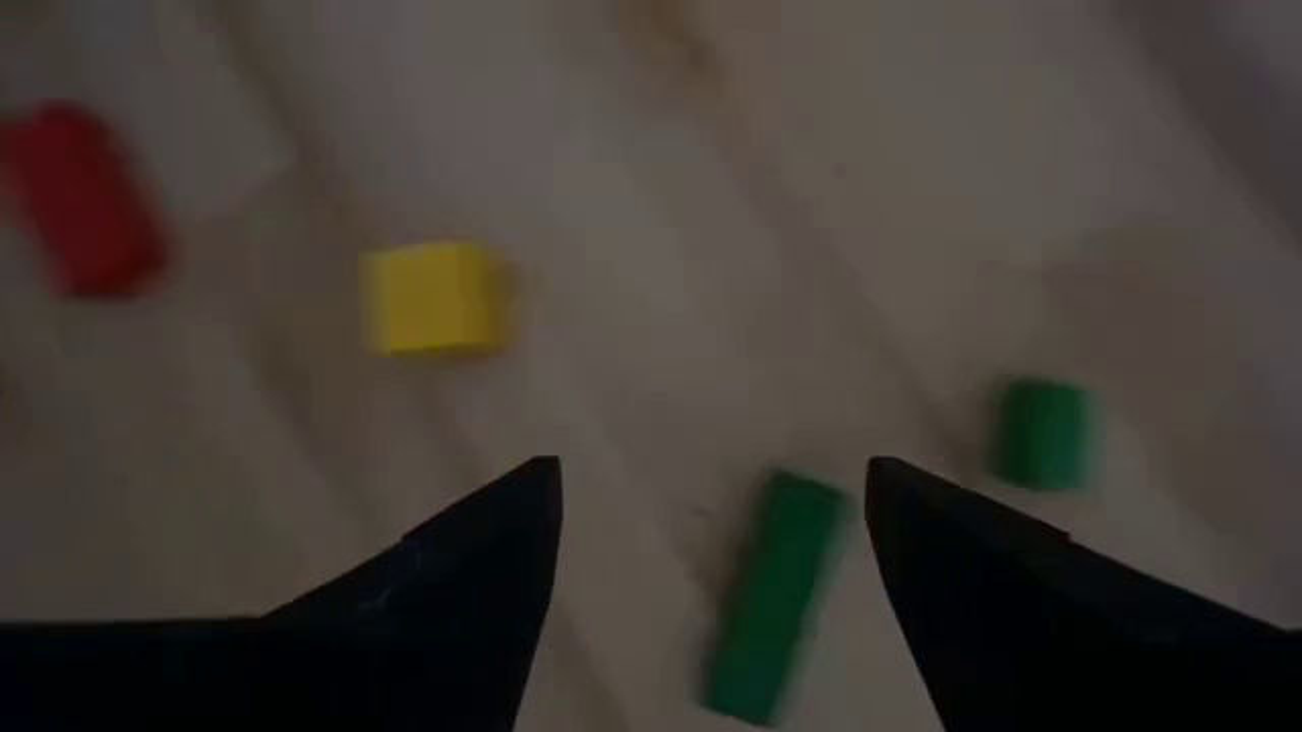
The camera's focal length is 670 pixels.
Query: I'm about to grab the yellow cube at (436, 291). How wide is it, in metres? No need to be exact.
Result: around 0.04 metres
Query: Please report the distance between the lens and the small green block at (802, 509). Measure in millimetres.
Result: around 198 millimetres
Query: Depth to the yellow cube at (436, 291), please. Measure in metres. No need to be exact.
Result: around 0.19 metres
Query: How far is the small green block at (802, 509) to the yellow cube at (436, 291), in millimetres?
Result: around 125 millimetres
